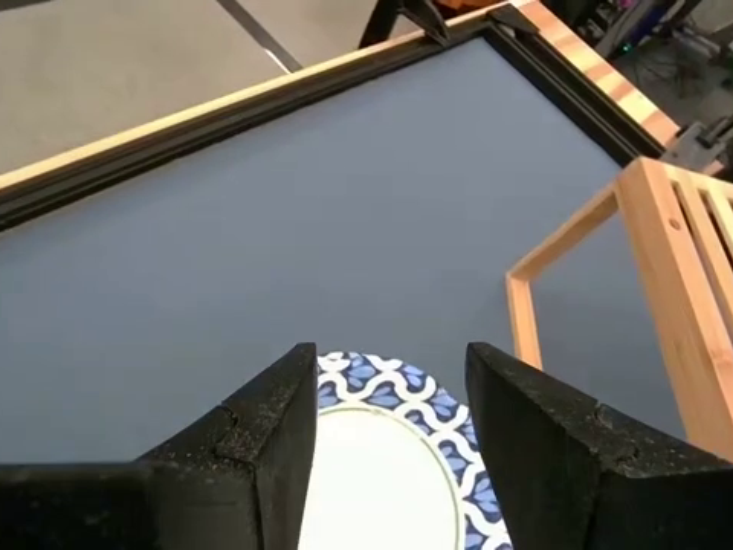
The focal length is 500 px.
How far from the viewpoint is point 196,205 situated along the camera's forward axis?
0.41 m

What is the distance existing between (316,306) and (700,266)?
26.2cm

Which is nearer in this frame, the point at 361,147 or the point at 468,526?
the point at 468,526

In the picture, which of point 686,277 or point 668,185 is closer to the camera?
point 686,277

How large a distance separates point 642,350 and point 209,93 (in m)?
1.55

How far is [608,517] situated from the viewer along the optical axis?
0.06 meters

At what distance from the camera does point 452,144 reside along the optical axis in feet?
1.82

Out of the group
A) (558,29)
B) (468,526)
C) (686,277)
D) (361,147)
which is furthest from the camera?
(558,29)

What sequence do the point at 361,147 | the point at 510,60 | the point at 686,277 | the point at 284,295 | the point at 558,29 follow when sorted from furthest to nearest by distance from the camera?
1. the point at 558,29
2. the point at 510,60
3. the point at 361,147
4. the point at 284,295
5. the point at 686,277

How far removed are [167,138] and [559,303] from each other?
39.4 cm

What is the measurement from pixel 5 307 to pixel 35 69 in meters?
1.52

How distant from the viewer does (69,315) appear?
1.087 feet

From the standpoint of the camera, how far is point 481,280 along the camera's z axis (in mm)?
472

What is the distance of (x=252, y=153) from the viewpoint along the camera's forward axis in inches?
17.90

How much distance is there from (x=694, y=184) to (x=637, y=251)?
7.4 centimetres

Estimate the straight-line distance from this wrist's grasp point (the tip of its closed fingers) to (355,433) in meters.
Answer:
0.24

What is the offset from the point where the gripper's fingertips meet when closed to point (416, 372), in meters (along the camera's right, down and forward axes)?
(0.026, 0.042, 0.211)

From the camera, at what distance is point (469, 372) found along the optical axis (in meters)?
0.10

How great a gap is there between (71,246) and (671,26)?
3.14 meters

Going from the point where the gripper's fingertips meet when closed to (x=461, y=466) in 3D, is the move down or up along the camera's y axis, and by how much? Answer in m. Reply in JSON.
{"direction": "down", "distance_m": 0.104}

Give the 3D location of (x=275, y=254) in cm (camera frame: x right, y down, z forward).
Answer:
(-7.6, -1.7, 41.0)

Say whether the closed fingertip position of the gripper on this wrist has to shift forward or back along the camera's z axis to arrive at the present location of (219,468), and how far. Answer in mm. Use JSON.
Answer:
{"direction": "back", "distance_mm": 55}

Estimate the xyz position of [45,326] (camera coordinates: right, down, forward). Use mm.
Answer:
(-217, 35, 323)

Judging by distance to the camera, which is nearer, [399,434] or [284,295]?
[399,434]

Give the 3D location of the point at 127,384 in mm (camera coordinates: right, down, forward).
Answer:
(-160, 73, 323)

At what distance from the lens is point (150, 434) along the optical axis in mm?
313

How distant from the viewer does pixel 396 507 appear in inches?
12.58
